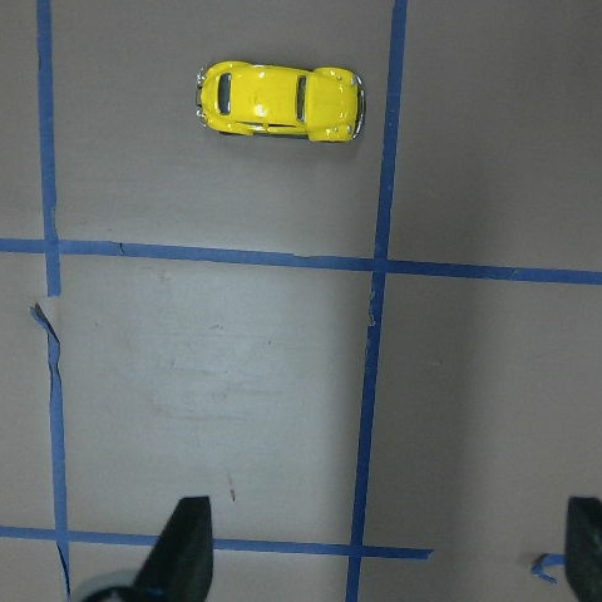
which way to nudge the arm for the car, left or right Aligning the TCP with the car requires a shift to the left.
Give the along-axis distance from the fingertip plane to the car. For the fingertips to be even with the car, the arm must advance 9.5 inches.
